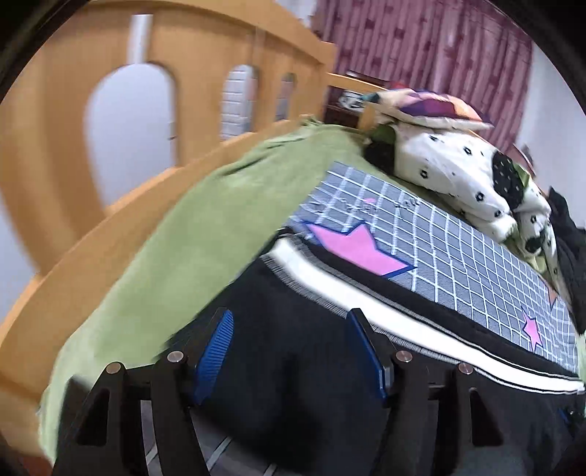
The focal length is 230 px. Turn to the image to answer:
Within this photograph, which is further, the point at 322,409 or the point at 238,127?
the point at 238,127

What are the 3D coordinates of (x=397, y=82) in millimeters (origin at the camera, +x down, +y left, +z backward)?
(-1605, -1017, -1475)

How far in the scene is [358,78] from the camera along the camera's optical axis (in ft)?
4.925

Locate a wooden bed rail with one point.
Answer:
(92,227)

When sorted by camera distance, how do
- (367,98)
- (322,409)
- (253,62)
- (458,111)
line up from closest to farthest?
(322,409), (253,62), (458,111), (367,98)

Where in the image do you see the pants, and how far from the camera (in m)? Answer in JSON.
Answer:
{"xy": [293, 348], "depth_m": 0.190}

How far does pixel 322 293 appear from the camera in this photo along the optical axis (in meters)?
0.237

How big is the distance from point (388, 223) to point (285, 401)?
0.348 meters

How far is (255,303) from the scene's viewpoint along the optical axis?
0.705 feet

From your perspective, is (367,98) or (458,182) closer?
(458,182)

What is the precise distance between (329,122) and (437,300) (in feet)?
5.205

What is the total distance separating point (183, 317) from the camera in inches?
7.48

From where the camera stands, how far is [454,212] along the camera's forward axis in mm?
527

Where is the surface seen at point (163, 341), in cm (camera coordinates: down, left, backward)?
(7.8, 11.1, -16.7)

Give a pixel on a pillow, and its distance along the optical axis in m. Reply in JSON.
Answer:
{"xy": [432, 106], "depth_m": 0.419}

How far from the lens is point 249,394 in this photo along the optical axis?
15.2 centimetres

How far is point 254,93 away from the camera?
0.402 m

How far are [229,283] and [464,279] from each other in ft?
1.288

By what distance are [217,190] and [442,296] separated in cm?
39.2

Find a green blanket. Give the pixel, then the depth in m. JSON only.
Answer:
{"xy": [183, 238], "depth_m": 0.261}

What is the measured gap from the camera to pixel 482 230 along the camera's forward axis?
0.469 metres
